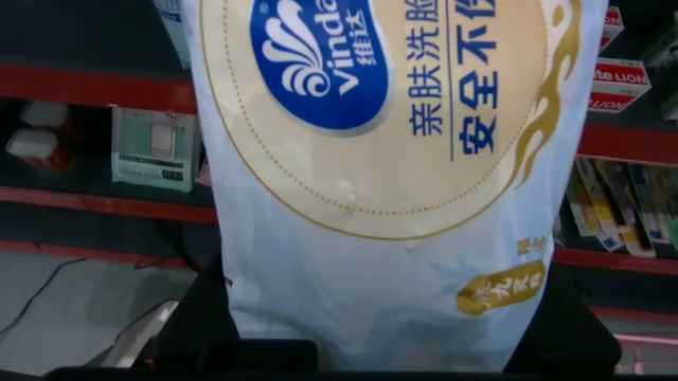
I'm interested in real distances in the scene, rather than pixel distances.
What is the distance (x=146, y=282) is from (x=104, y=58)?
36.75 inches

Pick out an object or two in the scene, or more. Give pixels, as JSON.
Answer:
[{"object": "large bag", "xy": [392, 159]}]

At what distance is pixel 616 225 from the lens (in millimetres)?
741

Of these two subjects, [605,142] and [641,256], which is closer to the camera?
[605,142]

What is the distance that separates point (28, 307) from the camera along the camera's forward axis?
3.624ft

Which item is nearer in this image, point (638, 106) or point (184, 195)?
point (638, 106)

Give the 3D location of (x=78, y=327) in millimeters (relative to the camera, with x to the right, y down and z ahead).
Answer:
(-807, 419, 1085)

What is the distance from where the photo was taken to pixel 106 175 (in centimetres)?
77.3

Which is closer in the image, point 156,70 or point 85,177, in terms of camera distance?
point 156,70

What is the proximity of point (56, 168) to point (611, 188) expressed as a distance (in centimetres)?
122.6

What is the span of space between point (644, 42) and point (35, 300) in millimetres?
1590

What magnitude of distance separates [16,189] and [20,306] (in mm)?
576

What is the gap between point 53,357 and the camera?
1060 millimetres

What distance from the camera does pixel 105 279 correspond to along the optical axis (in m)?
1.130

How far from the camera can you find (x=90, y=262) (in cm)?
114.9

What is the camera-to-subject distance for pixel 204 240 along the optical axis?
3.531ft

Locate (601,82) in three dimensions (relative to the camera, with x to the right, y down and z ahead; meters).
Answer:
(0.261, -0.111, 0.336)

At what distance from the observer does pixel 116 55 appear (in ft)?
1.252
